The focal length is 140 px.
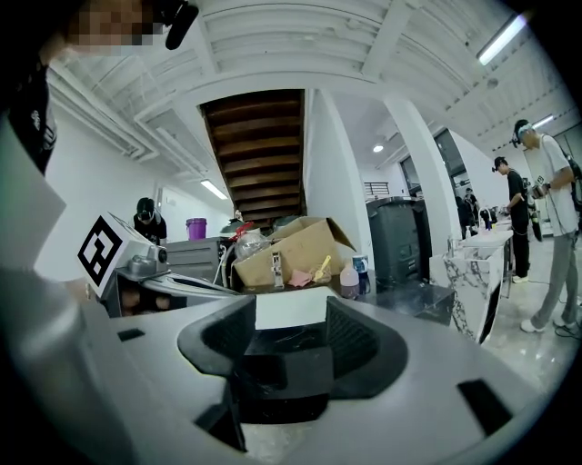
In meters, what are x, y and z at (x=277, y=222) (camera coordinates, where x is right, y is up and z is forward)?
(-0.187, 0.091, 1.810)

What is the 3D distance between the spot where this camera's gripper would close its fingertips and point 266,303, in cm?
42.5

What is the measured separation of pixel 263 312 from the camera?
0.388 m

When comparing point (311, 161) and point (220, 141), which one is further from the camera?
point (311, 161)

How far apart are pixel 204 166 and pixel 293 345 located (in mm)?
2908

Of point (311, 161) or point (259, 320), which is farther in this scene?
point (311, 161)

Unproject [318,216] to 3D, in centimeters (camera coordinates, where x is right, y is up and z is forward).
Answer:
(39.8, 19.7, 200.8)

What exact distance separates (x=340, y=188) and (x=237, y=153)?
149.8 centimetres

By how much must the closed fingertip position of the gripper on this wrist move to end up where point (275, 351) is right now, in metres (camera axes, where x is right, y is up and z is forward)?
(-0.024, -0.184, 0.106)

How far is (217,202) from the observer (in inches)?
148.06

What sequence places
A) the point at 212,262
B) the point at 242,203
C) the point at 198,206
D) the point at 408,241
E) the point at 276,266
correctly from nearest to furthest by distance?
the point at 276,266
the point at 212,262
the point at 408,241
the point at 242,203
the point at 198,206

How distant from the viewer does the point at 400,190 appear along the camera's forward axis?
10.724 ft

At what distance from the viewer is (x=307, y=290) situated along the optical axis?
0.570 metres

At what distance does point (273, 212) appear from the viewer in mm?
2739

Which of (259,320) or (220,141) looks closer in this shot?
(259,320)

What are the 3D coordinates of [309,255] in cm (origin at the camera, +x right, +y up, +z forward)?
(9.0, -13.2, 68.9)

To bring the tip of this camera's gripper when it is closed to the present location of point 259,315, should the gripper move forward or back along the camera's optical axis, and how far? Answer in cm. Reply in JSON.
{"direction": "forward", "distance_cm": 26.3}

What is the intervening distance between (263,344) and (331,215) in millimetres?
1408

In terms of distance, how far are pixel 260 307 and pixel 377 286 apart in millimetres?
436

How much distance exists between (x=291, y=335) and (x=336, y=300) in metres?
0.260

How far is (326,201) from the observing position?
1600 mm

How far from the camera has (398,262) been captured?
970 millimetres

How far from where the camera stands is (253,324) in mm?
89

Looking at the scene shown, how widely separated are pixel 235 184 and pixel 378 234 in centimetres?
210.5

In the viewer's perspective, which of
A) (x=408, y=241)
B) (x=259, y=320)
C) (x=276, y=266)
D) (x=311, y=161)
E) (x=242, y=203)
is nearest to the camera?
(x=259, y=320)

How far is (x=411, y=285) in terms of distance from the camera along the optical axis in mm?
369

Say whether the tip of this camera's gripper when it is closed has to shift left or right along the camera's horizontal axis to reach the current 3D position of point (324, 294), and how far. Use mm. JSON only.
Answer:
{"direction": "right", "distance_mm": 132}
